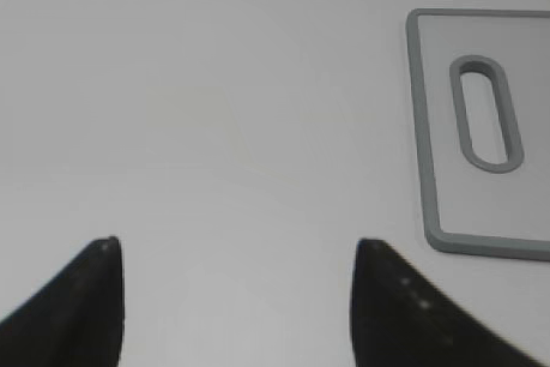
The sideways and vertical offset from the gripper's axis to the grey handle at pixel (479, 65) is 19.3 centimetres to the right and 4.5 centimetres down.
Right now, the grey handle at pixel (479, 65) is 39.9 centimetres from the gripper tips.
